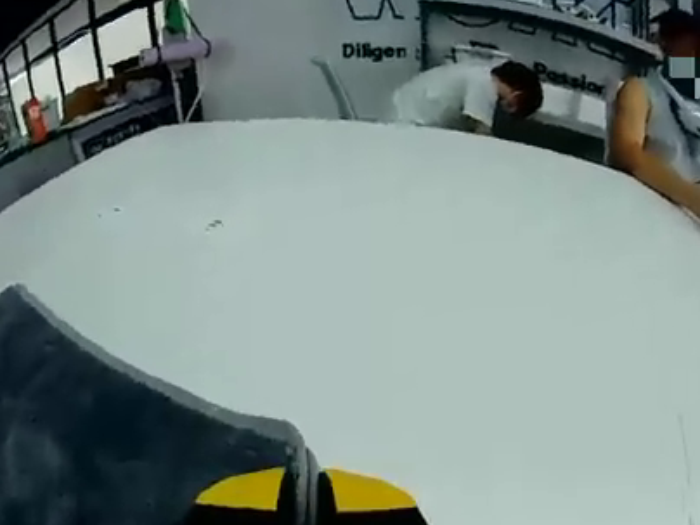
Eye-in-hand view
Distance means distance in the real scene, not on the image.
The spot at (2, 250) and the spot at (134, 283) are thirty-eight centimetres apart.
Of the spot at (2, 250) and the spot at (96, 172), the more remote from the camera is the spot at (96, 172).
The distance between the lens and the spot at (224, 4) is two hundred nine centimetres.
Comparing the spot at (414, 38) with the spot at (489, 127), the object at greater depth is the spot at (414, 38).
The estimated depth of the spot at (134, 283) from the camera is thirty-two centimetres.
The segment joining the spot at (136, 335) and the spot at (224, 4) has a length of two hundred eighty centimetres.
